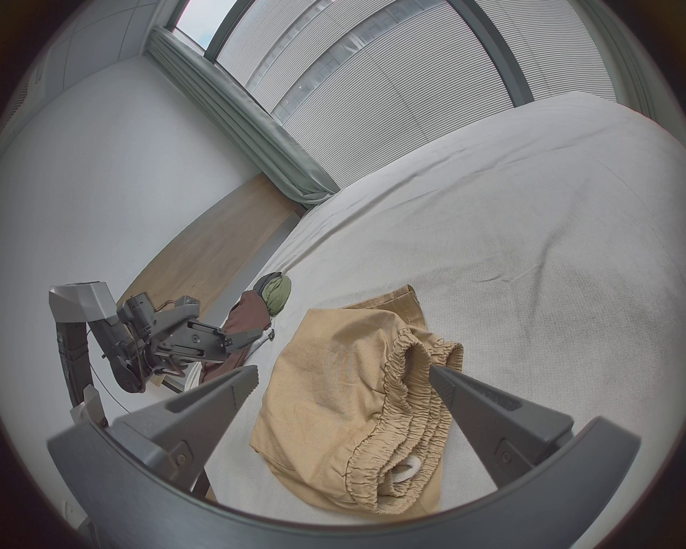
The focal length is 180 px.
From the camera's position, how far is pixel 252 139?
102.3 centimetres

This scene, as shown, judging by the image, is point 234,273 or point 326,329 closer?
point 326,329

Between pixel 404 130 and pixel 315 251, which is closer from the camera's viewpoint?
pixel 315 251

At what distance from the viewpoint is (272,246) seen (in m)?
1.17

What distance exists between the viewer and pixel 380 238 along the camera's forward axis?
406 mm

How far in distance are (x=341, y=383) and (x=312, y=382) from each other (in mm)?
38

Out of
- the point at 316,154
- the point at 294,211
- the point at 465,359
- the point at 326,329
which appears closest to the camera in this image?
the point at 465,359

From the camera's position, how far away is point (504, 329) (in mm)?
136

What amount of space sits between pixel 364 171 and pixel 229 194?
900mm

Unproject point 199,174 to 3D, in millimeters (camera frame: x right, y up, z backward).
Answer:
(-914, 643, -910)

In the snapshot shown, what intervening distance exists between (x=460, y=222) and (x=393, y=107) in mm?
1019

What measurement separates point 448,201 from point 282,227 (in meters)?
1.13

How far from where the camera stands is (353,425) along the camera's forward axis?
146 mm

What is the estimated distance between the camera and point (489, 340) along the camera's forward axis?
0.462 ft

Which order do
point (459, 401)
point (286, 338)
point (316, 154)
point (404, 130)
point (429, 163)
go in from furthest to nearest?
point (316, 154), point (404, 130), point (429, 163), point (286, 338), point (459, 401)

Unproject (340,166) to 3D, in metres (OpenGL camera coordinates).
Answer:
(-0.013, 0.755, -1.177)

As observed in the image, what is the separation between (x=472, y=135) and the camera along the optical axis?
1.686 ft

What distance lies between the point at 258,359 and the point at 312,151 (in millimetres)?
1312

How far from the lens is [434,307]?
20.8cm

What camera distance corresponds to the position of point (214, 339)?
217mm

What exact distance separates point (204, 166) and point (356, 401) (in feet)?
4.82

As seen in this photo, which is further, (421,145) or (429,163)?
(421,145)

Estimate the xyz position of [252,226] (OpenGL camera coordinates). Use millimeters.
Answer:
(-577, 315, -1092)
